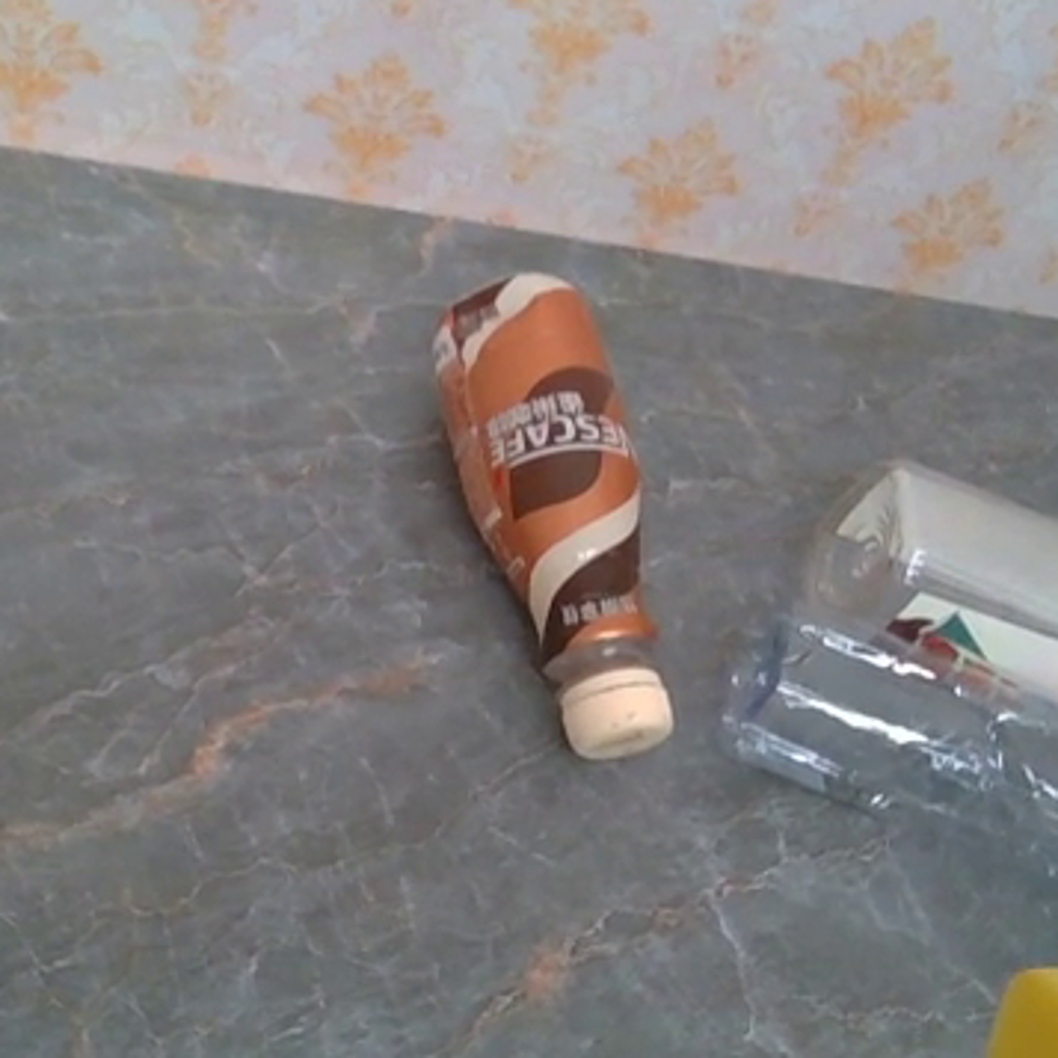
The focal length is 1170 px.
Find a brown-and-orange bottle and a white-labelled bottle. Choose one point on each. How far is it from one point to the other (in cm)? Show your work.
Brown-and-orange bottle: at (531, 398), depth ≈ 37.8 cm
White-labelled bottle: at (926, 558), depth ≈ 36.8 cm
Gap in the image plane ≈ 13.5 cm
Depth gap = 37.8 - 36.8 = 1.0 cm
Straight-line distance = sqrt(gap in the image plane^2 + depth gap^2) = sqrt(13.5^2 + 1.0^2) = 13.5 cm
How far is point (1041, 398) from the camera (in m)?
0.559
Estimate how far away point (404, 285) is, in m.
0.487
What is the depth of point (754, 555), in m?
0.443
